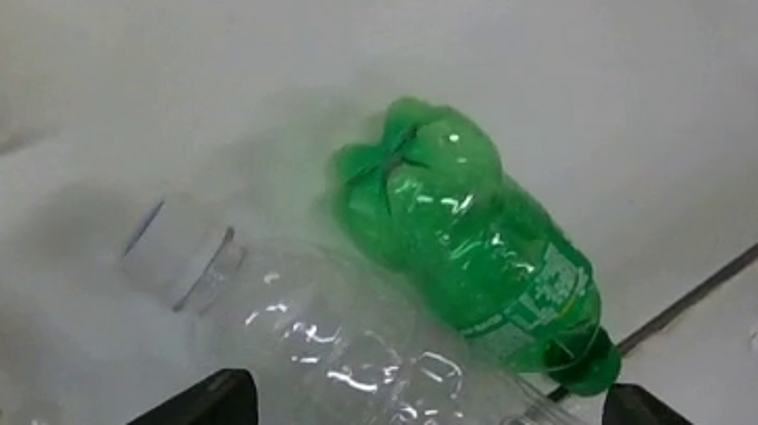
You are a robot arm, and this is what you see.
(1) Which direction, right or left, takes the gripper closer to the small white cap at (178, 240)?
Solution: Left
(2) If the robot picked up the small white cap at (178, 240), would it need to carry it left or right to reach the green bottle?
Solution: Right
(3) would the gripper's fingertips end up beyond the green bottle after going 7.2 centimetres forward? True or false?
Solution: False
